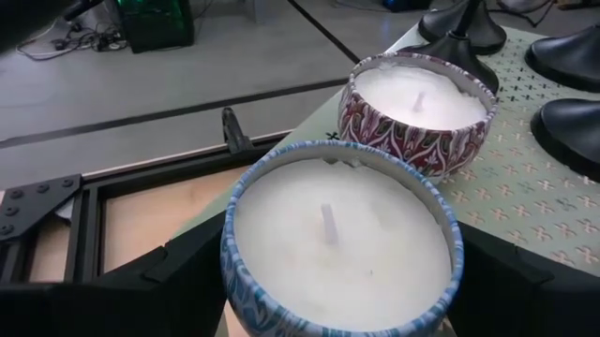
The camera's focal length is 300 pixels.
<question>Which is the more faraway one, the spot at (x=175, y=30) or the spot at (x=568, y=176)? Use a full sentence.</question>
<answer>Of the spot at (x=175, y=30) and the spot at (x=568, y=176), the camera is farther from the spot at (x=175, y=30).</answer>
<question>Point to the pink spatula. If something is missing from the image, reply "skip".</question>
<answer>skip</answer>
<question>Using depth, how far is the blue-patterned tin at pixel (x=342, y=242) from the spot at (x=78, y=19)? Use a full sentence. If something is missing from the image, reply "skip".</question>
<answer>Going straight from the blue-patterned tin at pixel (x=342, y=242) to the spot at (x=78, y=19) covers 3.544 m.</answer>
